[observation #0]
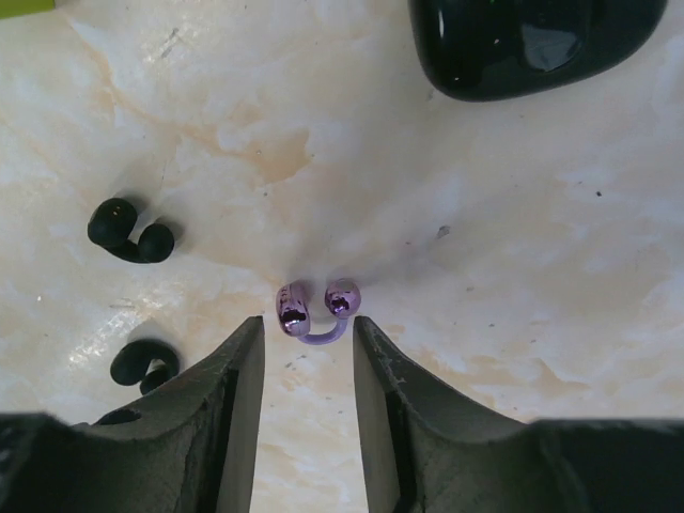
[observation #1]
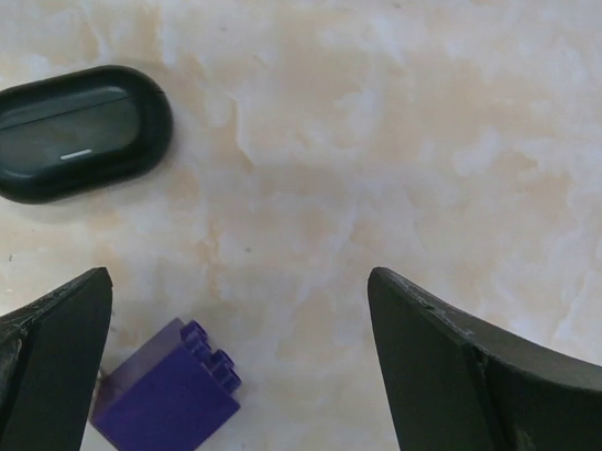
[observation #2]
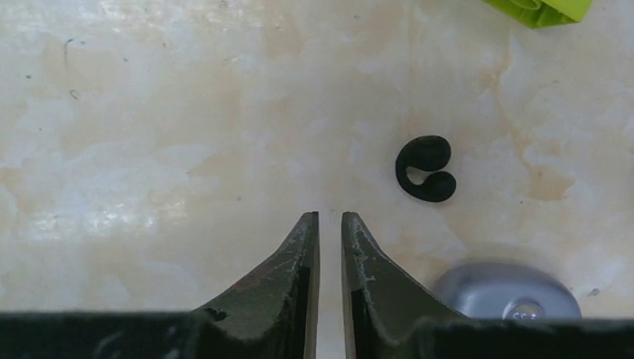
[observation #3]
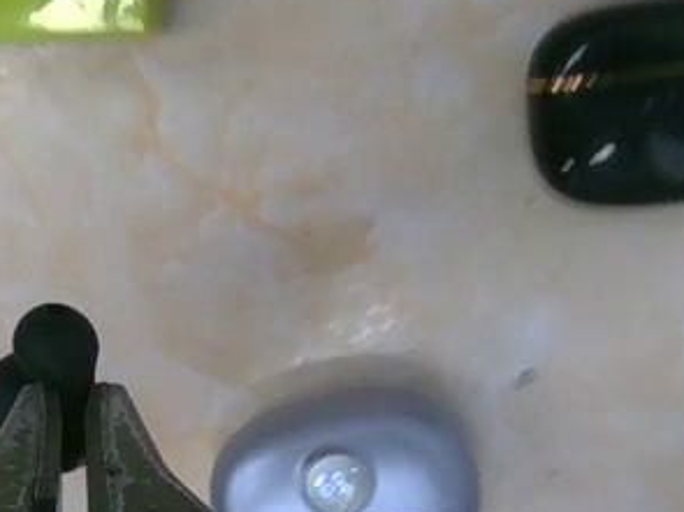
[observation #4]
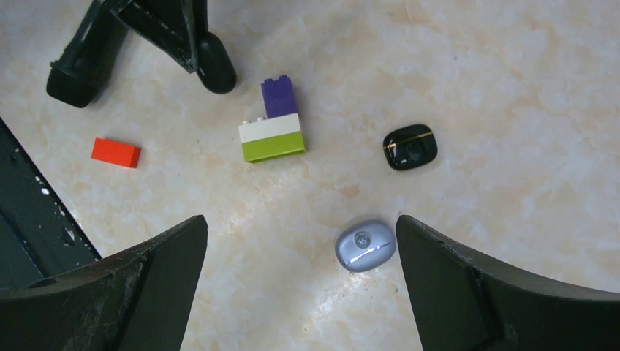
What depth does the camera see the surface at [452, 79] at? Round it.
0.34 meters.
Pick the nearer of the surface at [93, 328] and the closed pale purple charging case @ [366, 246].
The surface at [93, 328].
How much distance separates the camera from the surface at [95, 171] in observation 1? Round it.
0.15 meters.
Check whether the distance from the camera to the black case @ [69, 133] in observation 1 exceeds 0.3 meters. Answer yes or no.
No.
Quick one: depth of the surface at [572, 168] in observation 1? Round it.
0.23 meters.
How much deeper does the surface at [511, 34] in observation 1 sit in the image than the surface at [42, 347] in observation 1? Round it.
0.12 meters.
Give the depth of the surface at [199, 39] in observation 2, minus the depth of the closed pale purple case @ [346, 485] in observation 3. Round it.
-0.06 meters.
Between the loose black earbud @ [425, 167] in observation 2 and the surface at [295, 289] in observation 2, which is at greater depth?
The loose black earbud @ [425, 167] in observation 2.
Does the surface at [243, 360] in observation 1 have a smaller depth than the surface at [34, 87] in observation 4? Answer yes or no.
Yes.
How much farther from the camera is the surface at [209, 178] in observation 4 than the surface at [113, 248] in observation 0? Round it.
0.21 meters.
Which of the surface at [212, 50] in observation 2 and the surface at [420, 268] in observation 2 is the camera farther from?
The surface at [420, 268] in observation 2.
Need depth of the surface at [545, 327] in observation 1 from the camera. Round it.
0.23 meters.
